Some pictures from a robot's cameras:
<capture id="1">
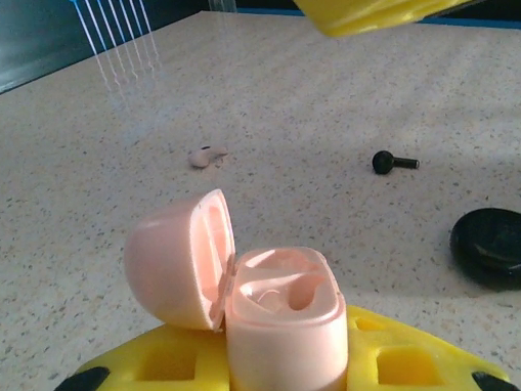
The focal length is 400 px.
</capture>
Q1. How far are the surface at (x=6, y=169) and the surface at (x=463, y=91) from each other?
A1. ~42.1 centimetres

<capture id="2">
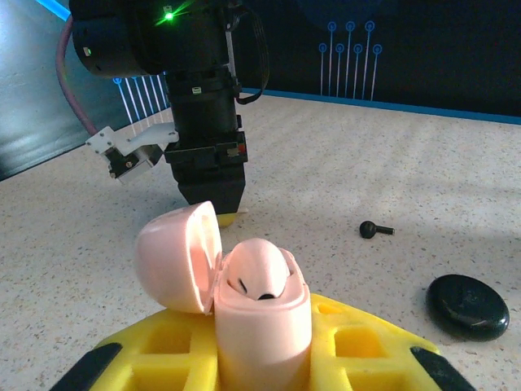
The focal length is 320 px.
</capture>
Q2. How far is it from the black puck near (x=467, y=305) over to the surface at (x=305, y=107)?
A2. ~47.6 centimetres

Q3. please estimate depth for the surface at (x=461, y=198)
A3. ~33.6 centimetres

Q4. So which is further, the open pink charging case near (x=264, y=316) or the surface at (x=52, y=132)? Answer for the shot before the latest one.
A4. the surface at (x=52, y=132)

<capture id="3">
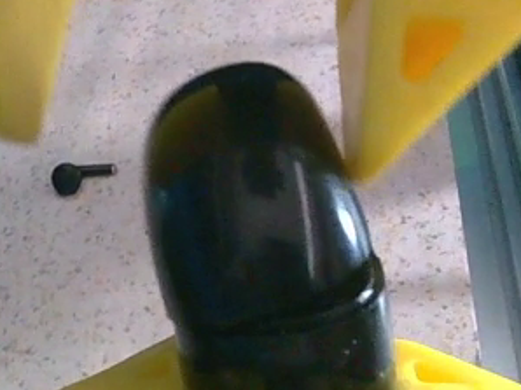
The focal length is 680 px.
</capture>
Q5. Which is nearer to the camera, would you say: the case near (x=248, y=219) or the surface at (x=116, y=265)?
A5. the case near (x=248, y=219)

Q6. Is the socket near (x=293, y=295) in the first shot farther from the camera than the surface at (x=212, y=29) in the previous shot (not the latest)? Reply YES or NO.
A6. NO

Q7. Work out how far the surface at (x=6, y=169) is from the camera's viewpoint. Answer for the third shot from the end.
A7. ~36.4 centimetres

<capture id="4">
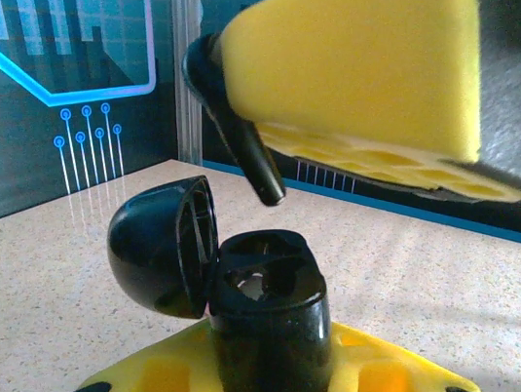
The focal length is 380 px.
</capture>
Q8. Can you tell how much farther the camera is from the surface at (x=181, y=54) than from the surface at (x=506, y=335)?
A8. ~40.5 centimetres

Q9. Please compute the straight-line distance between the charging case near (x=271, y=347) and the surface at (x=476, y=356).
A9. ~34.6 centimetres

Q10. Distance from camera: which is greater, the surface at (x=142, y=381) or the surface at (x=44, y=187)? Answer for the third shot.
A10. the surface at (x=44, y=187)

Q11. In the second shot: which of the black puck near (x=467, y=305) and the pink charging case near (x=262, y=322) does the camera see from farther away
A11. the black puck

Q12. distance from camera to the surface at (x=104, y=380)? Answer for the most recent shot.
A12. ~6.3 centimetres

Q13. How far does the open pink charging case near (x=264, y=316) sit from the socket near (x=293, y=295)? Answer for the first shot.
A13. ~1.5 centimetres

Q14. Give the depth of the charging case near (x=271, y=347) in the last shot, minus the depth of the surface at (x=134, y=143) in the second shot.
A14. -22.3 centimetres

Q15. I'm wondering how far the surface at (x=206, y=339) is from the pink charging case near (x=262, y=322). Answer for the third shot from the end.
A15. ~1.5 centimetres

